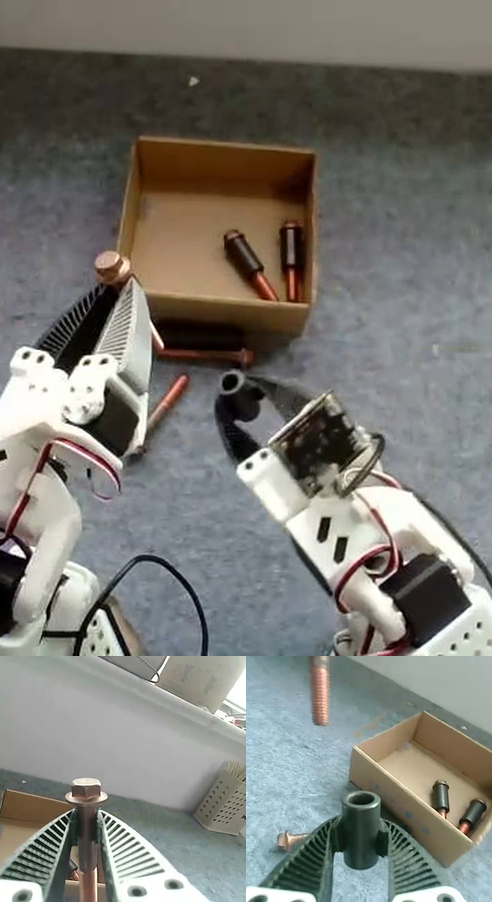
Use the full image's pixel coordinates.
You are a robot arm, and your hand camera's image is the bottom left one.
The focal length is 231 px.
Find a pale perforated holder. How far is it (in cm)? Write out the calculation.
Location: (232, 805)
Opposite edges: (212, 830), (244, 783)
Size in the image = sqrt((244 - 212)^2 + (830 - 783)^2) = 57 px
Physical size ≈ 15.5 cm
Distance = focal length * physical size / size in the image = 231 * 15.5 / 57 = 62.8 cm
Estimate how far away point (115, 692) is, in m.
0.44
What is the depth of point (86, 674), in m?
0.42
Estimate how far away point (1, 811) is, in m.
0.35
